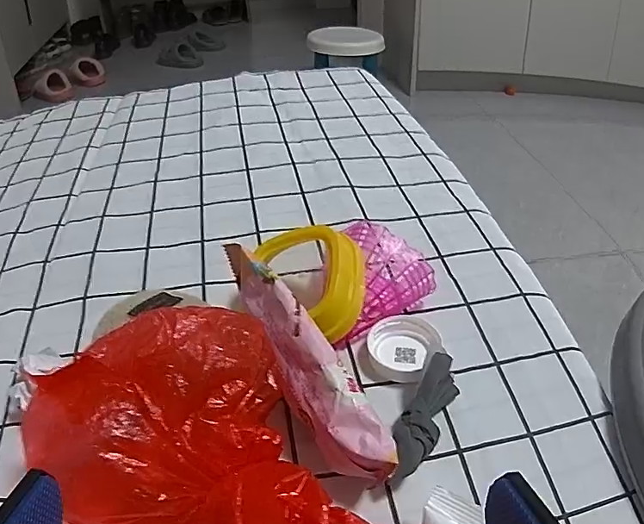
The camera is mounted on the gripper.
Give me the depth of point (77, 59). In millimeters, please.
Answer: Around 2005 millimeters.
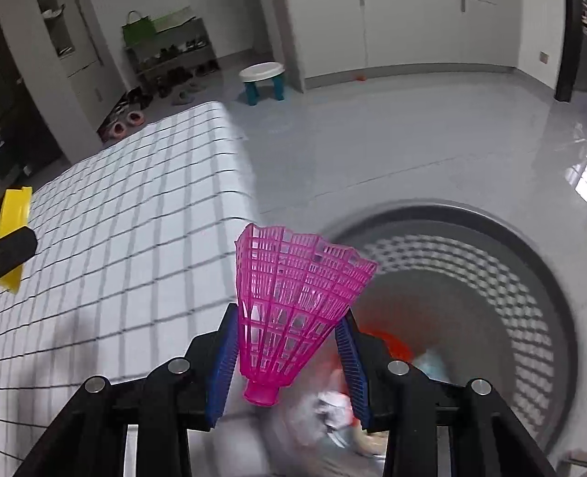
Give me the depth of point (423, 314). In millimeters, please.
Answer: Around 313 millimeters.
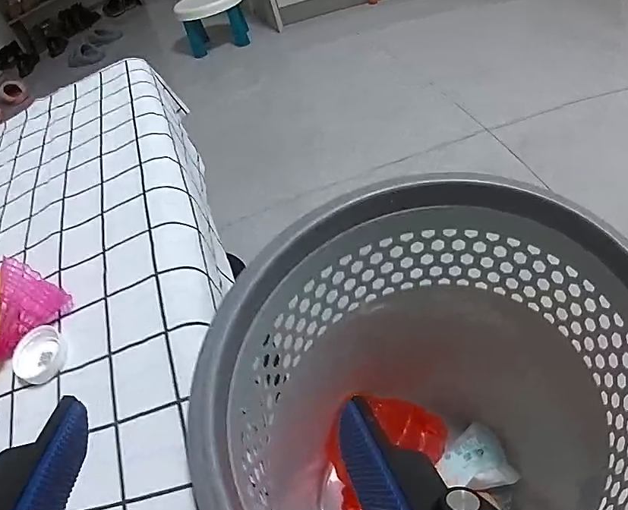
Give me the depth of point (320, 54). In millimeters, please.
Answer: Around 1425 millimeters.
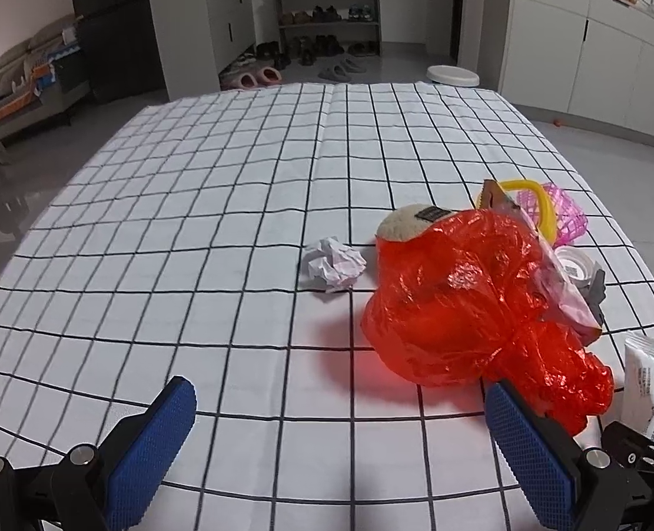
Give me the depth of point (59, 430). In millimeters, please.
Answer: Around 172 millimeters.
